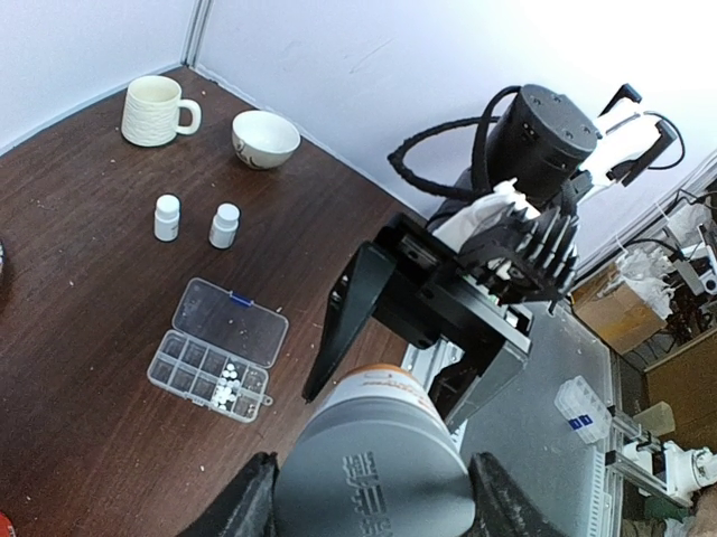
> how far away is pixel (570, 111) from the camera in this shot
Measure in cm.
20.2 centimetres.
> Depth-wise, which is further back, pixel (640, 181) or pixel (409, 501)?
Pixel (640, 181).
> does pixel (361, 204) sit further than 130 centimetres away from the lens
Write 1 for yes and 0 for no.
0
